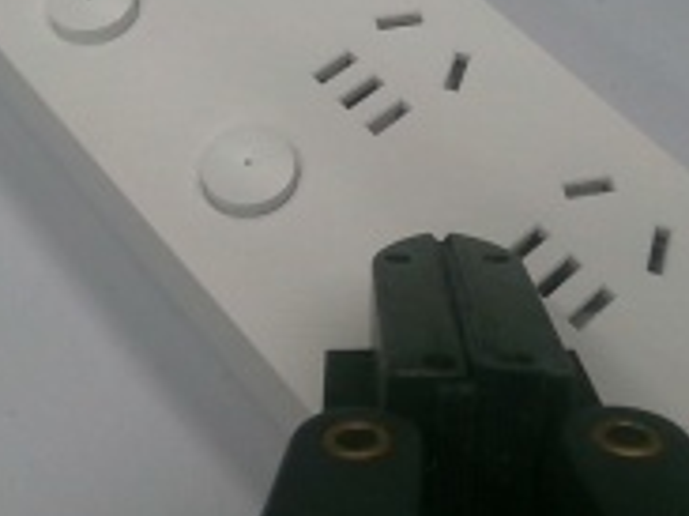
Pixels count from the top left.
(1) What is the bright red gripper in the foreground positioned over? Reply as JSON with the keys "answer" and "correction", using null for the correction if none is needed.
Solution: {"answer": "a white power strip", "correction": "The gripper is dark, nearly black, not bright red."}
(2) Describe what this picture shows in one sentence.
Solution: A dark gripper with its jaws together is held over a white power strip with slotted sockets and round buttons, lying on a pale surface.
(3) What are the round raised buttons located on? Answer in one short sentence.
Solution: They are on the top face of the white power strip.
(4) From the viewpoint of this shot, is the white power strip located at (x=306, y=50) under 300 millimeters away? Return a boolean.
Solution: True
